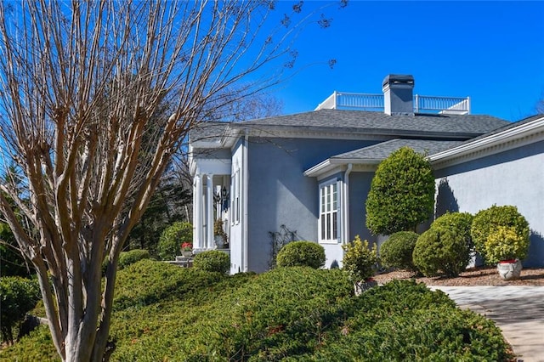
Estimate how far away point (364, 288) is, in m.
8.602
